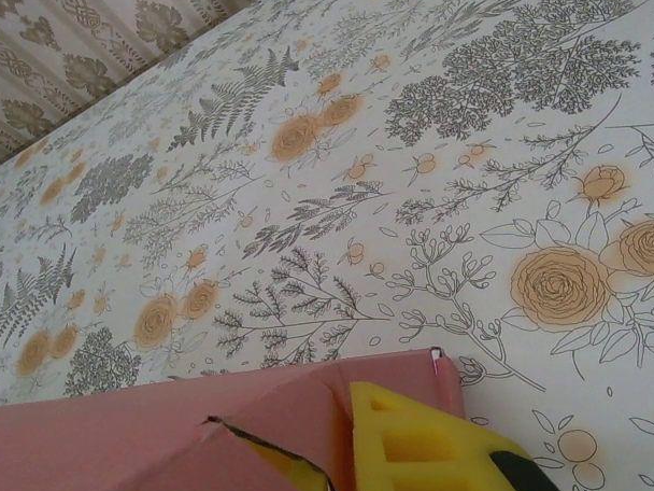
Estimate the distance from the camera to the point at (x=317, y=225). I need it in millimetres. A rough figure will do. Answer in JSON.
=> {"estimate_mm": 273}
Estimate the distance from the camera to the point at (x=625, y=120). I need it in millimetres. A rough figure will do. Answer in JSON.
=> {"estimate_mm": 205}
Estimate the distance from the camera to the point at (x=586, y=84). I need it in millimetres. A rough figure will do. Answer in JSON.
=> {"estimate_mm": 226}
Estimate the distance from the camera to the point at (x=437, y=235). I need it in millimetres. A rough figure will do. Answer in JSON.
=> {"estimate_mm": 226}
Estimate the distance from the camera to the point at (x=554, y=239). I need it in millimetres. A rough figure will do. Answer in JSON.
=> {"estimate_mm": 194}
